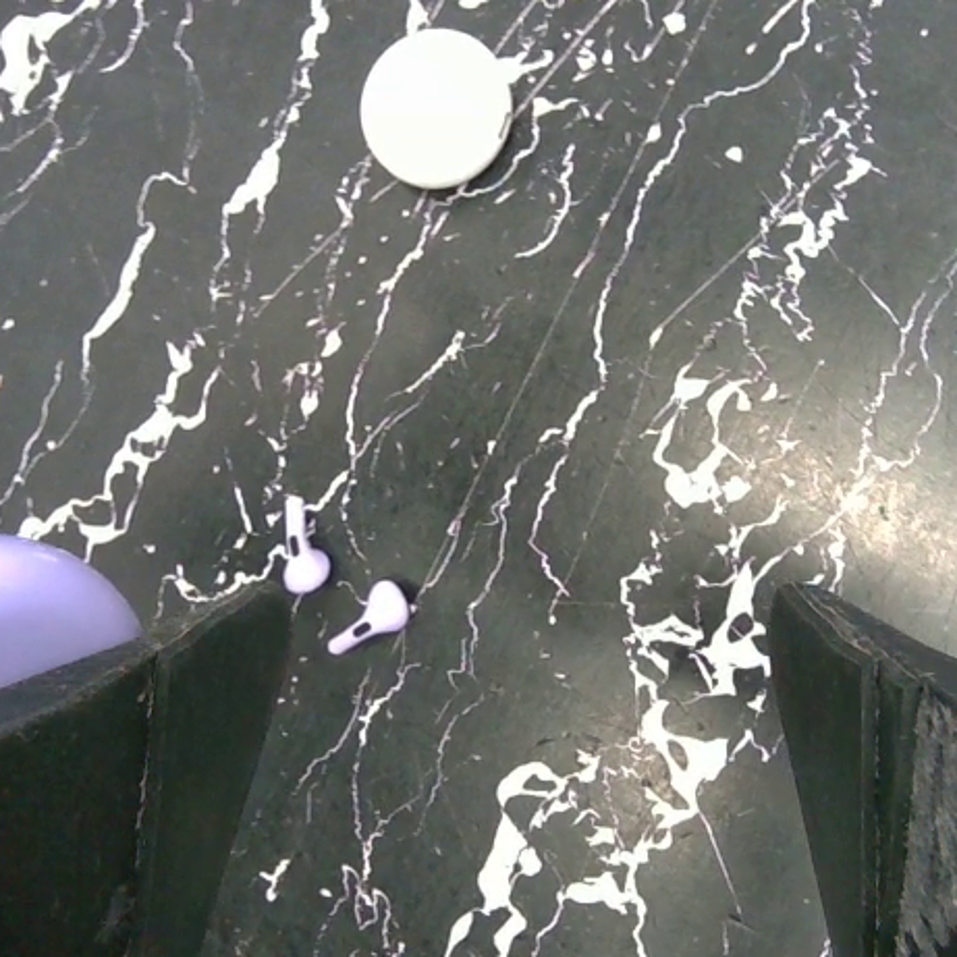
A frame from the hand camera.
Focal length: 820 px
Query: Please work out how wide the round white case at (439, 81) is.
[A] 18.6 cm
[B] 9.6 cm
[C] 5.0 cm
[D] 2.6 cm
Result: [C]
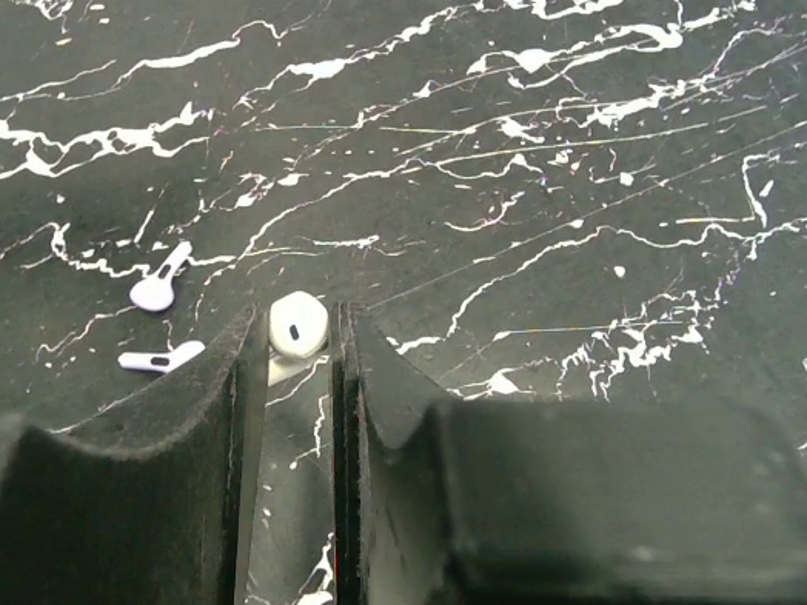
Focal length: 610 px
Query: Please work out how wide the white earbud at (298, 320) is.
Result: 1.4 cm
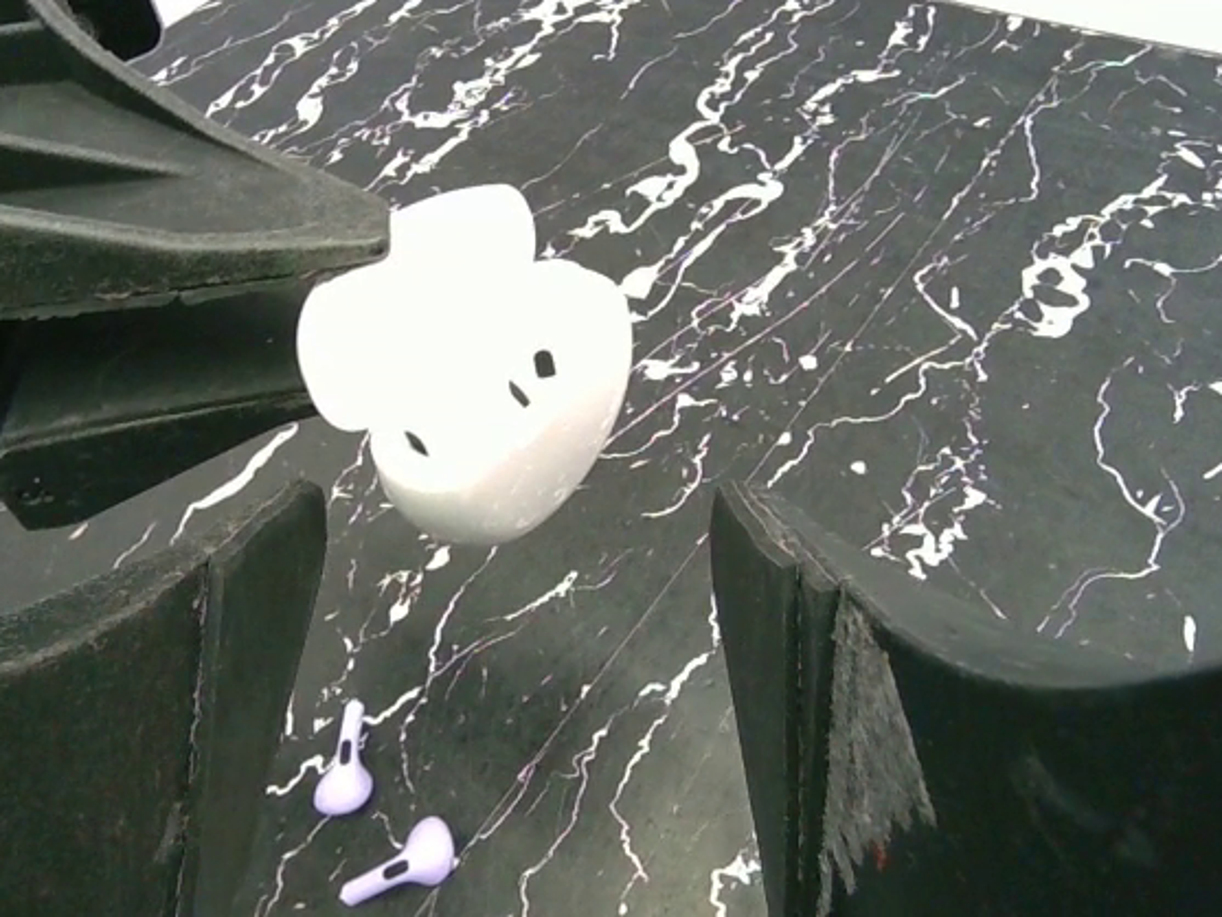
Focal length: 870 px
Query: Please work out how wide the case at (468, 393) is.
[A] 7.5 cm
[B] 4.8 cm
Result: [B]
